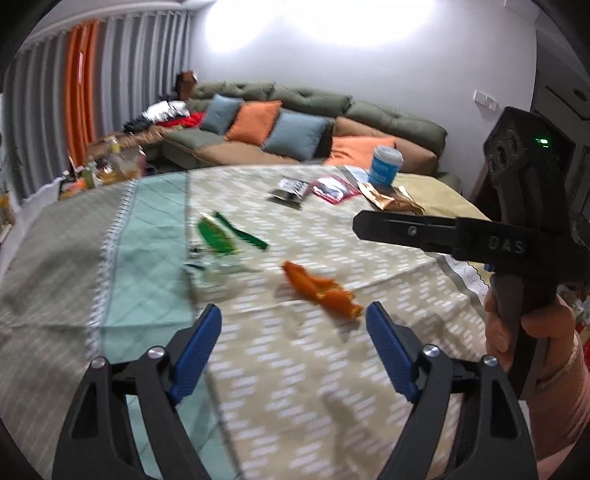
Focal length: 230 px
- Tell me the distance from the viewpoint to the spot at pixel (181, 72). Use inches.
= 89.6
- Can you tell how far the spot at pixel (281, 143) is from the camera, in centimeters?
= 143.1
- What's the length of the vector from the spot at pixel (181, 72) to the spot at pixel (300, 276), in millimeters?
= 3702
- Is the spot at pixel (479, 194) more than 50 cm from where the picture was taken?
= yes
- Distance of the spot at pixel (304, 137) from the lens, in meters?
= 1.371
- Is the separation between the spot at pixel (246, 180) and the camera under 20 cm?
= no
